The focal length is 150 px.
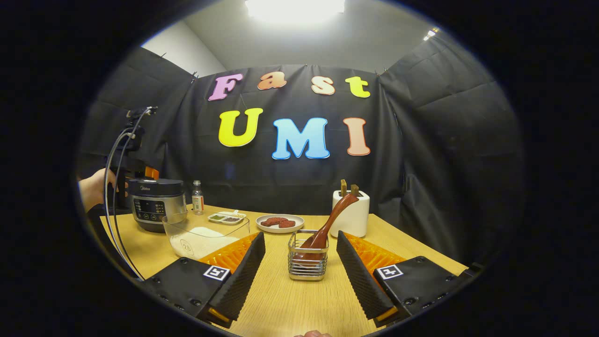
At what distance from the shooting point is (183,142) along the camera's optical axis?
0.859 m

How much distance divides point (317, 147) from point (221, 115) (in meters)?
0.744

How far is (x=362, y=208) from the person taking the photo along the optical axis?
43.5cm

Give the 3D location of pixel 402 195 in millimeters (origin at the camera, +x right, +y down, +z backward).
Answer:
(677, 182, -820)

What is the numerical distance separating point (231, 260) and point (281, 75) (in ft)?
4.348

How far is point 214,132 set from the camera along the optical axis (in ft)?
2.931

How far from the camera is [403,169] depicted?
842 millimetres

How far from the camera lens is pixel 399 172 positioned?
0.845 meters

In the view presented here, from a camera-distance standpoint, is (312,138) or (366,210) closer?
(366,210)

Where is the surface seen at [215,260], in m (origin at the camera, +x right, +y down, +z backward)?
(-0.062, 0.074, -0.077)

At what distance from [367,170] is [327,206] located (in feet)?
1.213

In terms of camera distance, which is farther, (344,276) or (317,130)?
(317,130)

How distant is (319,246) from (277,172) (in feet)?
2.248

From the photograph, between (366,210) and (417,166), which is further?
(417,166)

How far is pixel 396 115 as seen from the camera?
87.2 centimetres

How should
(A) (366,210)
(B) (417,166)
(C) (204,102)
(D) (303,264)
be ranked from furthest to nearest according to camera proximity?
(C) (204,102)
(B) (417,166)
(A) (366,210)
(D) (303,264)

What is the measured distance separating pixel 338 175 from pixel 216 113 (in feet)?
3.272

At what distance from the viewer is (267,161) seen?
904 mm

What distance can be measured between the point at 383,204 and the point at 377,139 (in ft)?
1.647

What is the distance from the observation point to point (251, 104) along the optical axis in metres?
0.932

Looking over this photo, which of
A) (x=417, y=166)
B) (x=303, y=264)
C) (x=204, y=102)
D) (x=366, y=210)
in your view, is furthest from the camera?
(x=204, y=102)

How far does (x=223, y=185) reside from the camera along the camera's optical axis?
0.881 meters

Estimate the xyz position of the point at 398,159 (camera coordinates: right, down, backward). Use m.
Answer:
(0.652, -0.095, -0.853)
